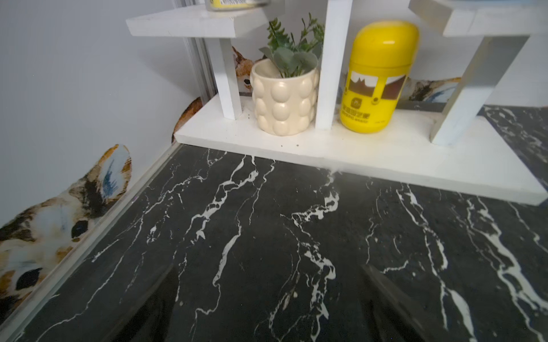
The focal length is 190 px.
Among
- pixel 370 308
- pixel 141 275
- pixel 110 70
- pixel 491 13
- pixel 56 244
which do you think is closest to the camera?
pixel 370 308

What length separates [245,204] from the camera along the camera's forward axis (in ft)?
0.777

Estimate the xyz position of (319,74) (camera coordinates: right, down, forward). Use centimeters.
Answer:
(6.9, -11.9, 26.2)

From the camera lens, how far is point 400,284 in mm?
166

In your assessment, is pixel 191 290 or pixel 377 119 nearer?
pixel 191 290

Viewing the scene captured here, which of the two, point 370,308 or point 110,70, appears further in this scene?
point 110,70

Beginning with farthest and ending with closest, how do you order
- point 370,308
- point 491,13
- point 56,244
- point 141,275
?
point 56,244, point 141,275, point 491,13, point 370,308

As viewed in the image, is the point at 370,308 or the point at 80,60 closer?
the point at 370,308

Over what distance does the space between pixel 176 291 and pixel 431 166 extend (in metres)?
0.290

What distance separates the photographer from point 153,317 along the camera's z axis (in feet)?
0.252

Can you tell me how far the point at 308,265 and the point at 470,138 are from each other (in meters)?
0.285

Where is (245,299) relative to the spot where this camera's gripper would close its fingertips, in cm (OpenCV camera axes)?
(-2.0, 5.8, 7.2)

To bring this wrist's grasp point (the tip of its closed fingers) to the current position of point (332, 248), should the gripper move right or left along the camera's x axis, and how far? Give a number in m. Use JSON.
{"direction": "right", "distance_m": 0.064}

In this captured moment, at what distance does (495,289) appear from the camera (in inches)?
6.26

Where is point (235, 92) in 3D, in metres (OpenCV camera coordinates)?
(-0.056, -0.119, 0.327)

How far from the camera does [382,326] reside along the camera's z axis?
84mm

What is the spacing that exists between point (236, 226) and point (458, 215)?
9.54 inches

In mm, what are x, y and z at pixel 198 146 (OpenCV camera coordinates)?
(-117, -33, 323)

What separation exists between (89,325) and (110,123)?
0.243 m

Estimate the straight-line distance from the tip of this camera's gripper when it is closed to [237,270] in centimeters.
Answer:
10.3

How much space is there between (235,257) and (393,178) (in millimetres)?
211

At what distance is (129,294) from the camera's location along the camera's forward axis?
0.177 m

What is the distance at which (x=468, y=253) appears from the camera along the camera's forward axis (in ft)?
0.587

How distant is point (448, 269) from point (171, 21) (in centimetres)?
36.3

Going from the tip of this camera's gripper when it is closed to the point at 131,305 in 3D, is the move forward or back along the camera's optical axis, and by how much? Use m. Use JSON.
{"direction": "back", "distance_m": 0.024}

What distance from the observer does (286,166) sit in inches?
10.95

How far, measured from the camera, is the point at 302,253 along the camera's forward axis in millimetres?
191
